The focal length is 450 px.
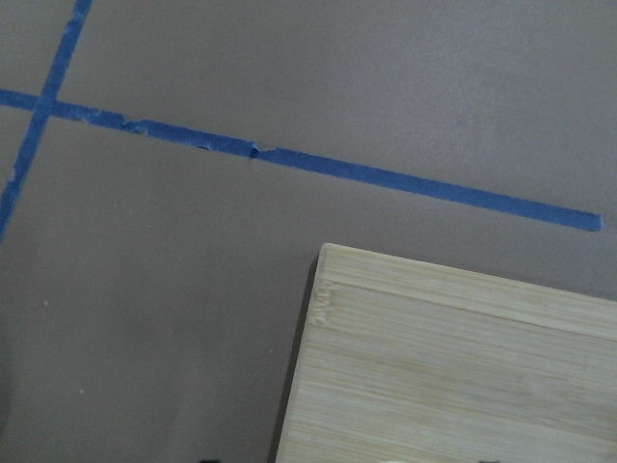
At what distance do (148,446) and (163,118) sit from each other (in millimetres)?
177

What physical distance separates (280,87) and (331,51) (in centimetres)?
3.8

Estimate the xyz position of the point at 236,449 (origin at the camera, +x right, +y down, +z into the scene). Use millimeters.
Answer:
(-36, 109, 222)

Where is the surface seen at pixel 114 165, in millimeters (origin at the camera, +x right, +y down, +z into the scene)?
(-111, -37, 254)

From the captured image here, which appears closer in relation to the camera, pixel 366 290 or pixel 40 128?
pixel 366 290

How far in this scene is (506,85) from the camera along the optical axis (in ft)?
0.856

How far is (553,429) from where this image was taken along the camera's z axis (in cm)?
21.1

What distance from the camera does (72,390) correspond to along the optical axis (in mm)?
230

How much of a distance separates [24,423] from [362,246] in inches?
7.74

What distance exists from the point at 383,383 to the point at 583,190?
6.09 inches

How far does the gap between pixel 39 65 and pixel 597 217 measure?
0.335 m

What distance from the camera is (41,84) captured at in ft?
0.867

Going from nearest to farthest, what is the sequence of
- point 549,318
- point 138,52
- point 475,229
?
point 549,318, point 475,229, point 138,52

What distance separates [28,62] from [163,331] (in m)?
0.183

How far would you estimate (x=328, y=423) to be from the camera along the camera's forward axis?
21.3cm

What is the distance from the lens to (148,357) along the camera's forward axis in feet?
0.763

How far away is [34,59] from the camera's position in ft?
0.879

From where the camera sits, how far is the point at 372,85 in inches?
10.33

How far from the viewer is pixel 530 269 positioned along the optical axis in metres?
0.239

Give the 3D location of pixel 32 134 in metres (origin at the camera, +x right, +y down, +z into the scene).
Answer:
(-0.161, -0.055, 0.258)

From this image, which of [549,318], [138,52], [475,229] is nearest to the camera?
[549,318]

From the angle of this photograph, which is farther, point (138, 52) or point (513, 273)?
point (138, 52)

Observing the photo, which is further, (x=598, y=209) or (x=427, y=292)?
(x=598, y=209)
